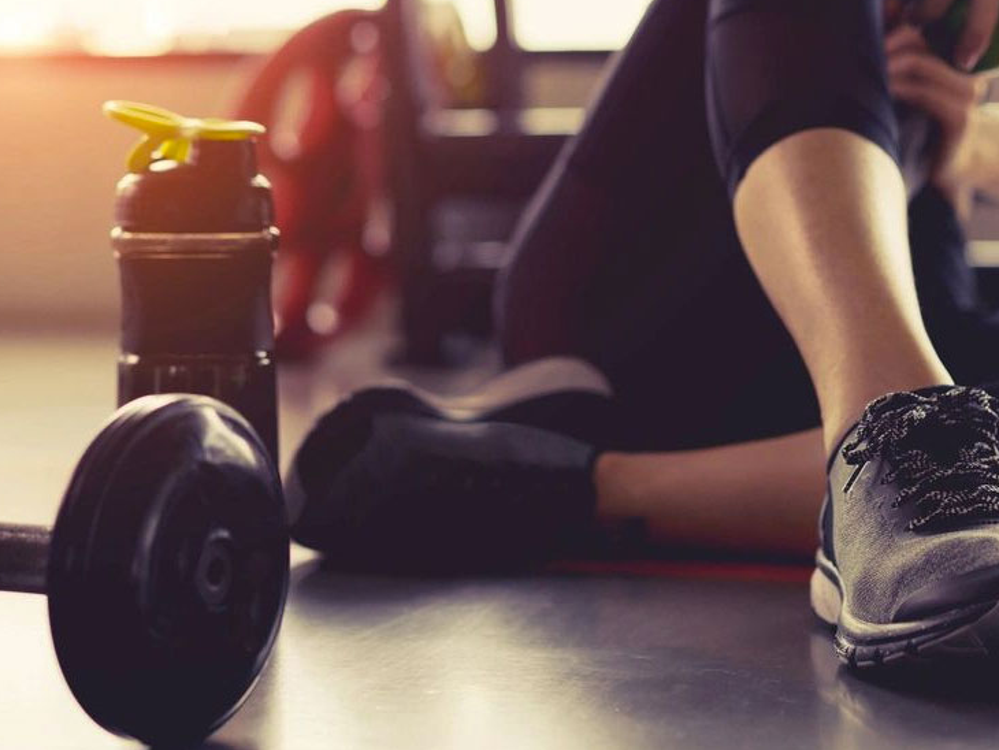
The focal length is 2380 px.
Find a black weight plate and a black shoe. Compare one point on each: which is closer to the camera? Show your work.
Black weight plate: pixel (169, 568), depth ≈ 105.3 cm
Black shoe: pixel (450, 476), depth ≈ 145.7 cm
Depths: 105.3 < 145.7
Answer: black weight plate
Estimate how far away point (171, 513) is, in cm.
105.6
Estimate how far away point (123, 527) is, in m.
1.044
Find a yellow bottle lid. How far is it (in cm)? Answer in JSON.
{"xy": [174, 132], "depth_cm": 134.3}
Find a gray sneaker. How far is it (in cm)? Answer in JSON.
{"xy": [944, 541], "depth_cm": 116.6}
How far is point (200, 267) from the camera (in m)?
1.358
